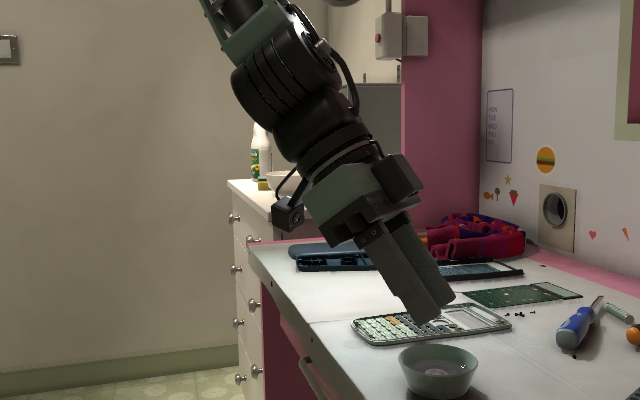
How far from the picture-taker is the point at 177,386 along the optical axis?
199.5 cm

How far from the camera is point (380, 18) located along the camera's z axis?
3.331ft

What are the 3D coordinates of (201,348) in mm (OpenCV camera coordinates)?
(-441, 552, 2107)

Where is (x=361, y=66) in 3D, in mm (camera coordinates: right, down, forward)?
(131, -420, 1782)

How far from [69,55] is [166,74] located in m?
0.31

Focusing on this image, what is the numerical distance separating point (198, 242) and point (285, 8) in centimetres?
164.1

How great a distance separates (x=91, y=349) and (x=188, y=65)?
1057mm

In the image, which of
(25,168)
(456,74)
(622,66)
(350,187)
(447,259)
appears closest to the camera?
(350,187)

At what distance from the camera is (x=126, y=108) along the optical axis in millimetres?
1935

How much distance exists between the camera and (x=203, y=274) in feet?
6.82

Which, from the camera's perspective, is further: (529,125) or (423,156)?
(423,156)

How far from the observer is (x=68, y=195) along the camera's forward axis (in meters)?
1.92

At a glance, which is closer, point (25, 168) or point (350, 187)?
point (350, 187)

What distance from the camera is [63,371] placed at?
198.2cm

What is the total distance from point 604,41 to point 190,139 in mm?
1490

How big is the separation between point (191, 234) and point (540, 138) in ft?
4.63

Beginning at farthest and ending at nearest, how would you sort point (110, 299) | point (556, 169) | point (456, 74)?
point (110, 299)
point (456, 74)
point (556, 169)

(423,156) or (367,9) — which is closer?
(423,156)

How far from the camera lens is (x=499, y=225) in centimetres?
95.2

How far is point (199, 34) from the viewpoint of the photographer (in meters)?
1.97

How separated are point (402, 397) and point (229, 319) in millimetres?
1758

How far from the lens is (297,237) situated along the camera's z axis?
1.16 meters

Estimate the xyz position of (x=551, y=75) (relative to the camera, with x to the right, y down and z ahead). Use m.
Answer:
(0.364, -0.196, 0.892)
